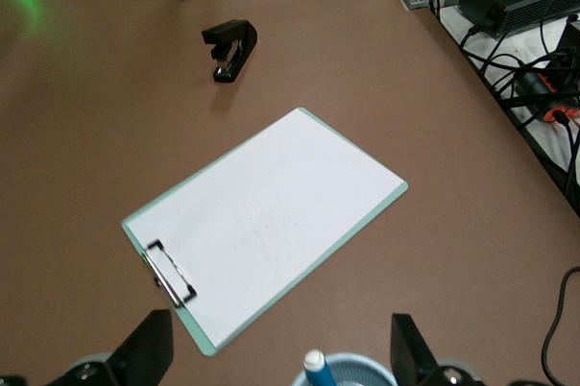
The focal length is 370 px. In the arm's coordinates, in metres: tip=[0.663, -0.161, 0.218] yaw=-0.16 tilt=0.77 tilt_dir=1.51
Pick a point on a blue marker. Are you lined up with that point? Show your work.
Blue marker: at (319, 373)
Where the gripper would land if it went straight down: (309, 371)
Offset right in the image ~ 0.006 m
Offset up in the image ~ -0.002 m
Image right, in the arm's axes = (cos(yaw), sin(yaw)) = (cos(-0.16), sin(-0.16)) = (0.987, -0.159)
Image up, in the arm's axes = (-sin(yaw), cos(yaw)) = (0.159, 0.987)
Move = offset right * image right + offset up * image up = 0.006 * (0.987, -0.159) + (-0.002) * (0.159, 0.987) = (0.006, -0.003) m
Goal = tip + move = (0.663, -0.161) + (0.006, -0.003) = (0.669, -0.164) m
Length of the move = sqrt(0.006**2 + (-0.003)**2) = 0.007 m
Lined up (within 0.02 m)? 0.007 < 0.02, so yes
